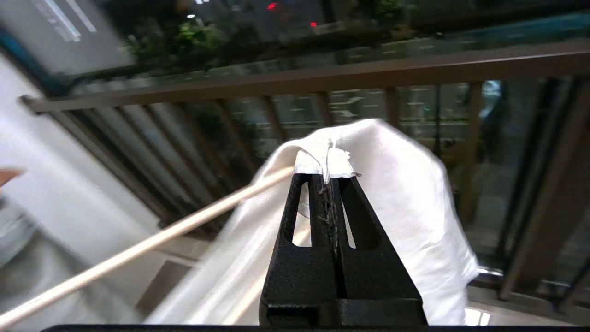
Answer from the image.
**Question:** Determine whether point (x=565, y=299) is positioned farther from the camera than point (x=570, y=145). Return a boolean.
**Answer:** True

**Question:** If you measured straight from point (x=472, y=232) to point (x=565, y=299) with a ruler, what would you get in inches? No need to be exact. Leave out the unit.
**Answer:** 10

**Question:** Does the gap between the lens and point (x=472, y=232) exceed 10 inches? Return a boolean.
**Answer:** True

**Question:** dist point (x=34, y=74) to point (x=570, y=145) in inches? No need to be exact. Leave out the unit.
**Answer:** 56

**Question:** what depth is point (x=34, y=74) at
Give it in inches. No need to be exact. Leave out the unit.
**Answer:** 39

